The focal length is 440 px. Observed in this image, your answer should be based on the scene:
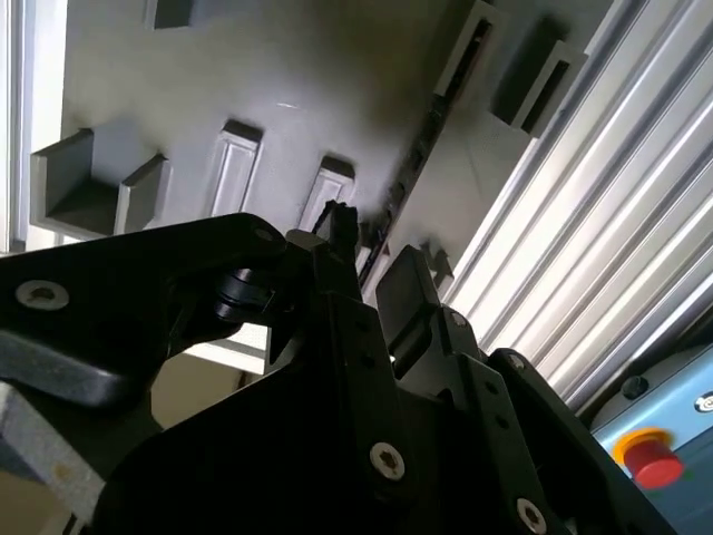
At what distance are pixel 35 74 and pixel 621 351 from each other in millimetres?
363

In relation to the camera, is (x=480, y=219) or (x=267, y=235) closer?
(x=267, y=235)

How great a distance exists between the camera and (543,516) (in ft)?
0.22

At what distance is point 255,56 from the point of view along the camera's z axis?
18.7cm

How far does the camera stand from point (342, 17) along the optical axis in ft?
0.59

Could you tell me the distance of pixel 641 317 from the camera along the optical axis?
0.905ft

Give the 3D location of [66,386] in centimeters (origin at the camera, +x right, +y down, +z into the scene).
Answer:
(-4.0, 1.7, 6.1)

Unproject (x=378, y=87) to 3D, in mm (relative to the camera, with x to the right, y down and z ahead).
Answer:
(10, -79, 195)

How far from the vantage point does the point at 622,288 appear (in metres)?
0.26

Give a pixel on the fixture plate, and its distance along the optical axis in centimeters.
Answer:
[280,67], 19.0 centimeters

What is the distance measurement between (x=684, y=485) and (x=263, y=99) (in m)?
0.38

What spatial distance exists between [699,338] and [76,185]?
37.3 cm

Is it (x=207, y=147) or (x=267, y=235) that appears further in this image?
(x=207, y=147)

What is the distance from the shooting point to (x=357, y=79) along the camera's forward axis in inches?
7.60

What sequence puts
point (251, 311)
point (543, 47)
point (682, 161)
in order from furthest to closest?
1. point (682, 161)
2. point (543, 47)
3. point (251, 311)

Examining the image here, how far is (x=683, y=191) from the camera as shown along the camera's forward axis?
0.761 ft

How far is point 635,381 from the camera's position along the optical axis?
0.28 meters

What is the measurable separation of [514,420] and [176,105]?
18.8 cm
